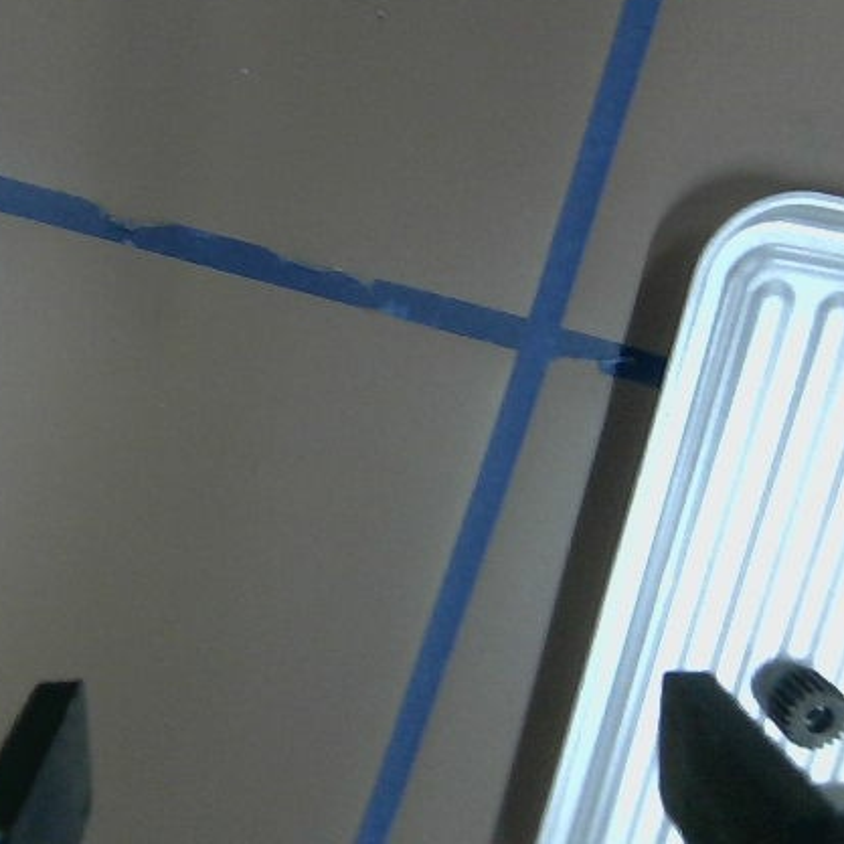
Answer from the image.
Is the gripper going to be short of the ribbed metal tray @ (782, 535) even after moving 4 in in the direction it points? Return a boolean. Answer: True
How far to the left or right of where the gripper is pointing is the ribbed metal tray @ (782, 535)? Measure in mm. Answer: 135 mm to the right
